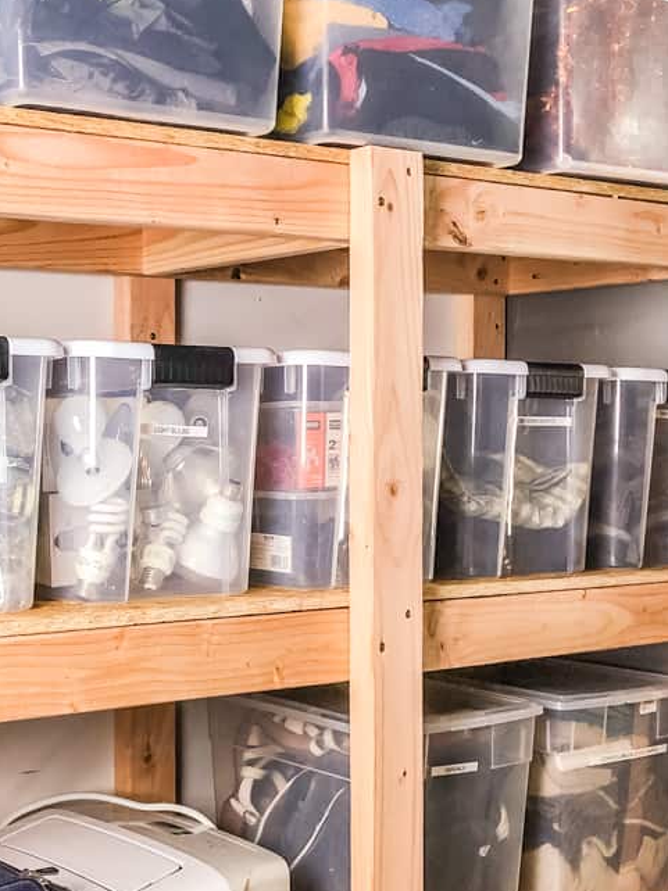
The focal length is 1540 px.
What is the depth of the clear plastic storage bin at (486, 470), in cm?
206.2
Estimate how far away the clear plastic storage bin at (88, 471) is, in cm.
172.7
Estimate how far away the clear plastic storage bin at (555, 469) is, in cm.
211.9
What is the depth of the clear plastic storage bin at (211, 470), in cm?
180.7
